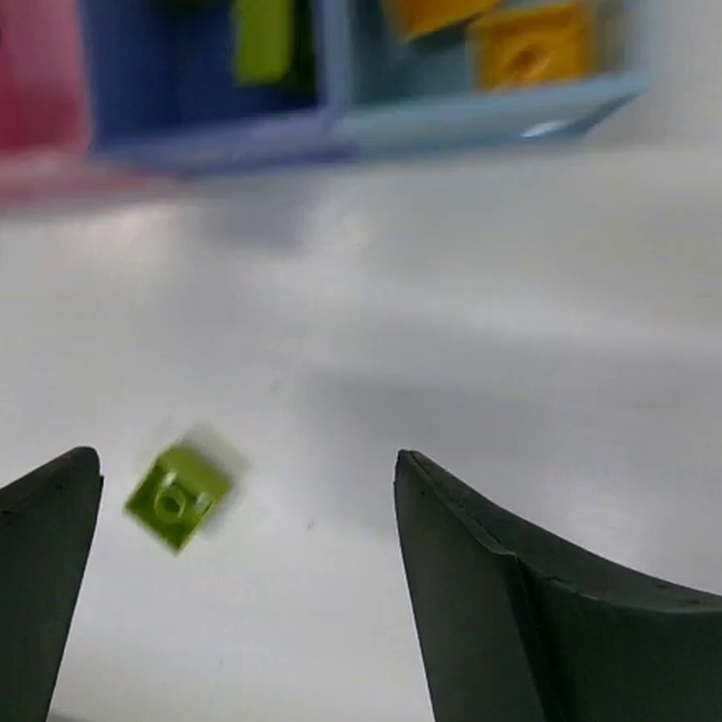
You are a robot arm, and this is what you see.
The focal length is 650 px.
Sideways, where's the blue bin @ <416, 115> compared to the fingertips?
Right 4.3 cm
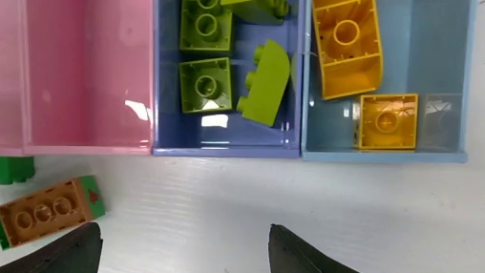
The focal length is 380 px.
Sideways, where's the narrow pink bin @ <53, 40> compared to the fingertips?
Left 8.3 cm
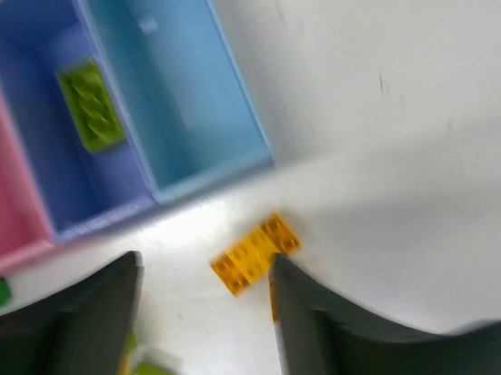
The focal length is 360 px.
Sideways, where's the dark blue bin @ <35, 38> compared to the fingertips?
Left 14.2 cm
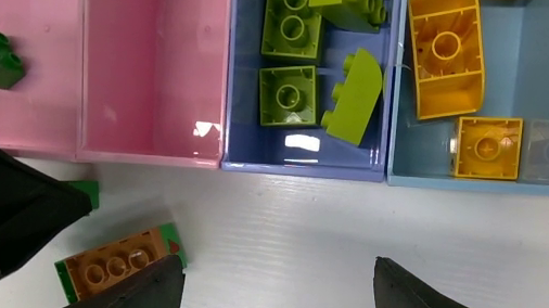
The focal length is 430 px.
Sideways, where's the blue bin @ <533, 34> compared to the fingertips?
Right 12.9 cm
